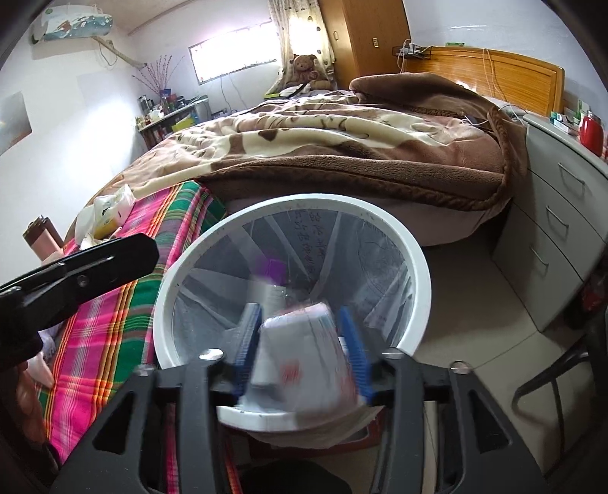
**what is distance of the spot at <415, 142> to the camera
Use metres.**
0.482 metres

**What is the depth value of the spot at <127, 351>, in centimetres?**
15.9 centimetres

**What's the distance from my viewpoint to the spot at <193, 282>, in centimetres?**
23.9 centimetres

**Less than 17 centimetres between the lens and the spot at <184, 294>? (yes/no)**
no

